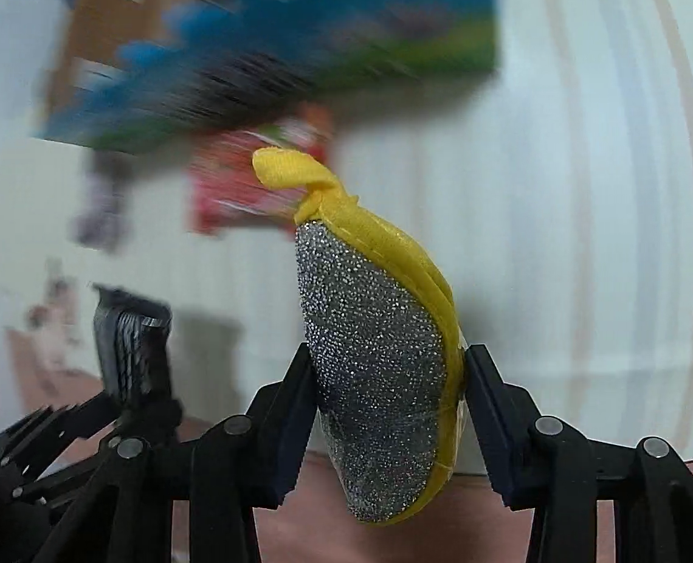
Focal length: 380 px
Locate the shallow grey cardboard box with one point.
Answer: I don't see any shallow grey cardboard box in this image.
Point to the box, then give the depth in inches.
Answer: x=272, y=44, 5.9 in
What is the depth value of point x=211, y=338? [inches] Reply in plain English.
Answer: Close to 10.8 in.
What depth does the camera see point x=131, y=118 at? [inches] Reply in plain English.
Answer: I'd say 8.5 in.
